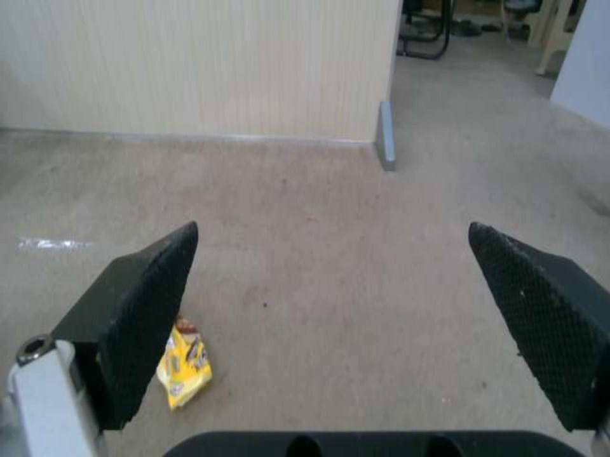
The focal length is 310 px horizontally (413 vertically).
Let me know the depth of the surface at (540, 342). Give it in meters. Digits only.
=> 0.087
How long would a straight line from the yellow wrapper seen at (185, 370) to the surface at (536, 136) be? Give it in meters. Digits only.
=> 1.352
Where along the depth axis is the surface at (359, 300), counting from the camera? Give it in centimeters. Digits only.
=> 59.6
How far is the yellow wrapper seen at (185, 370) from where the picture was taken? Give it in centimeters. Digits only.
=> 45.8
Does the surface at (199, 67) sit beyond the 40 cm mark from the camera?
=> yep
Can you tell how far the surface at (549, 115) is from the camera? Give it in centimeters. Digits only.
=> 134.3
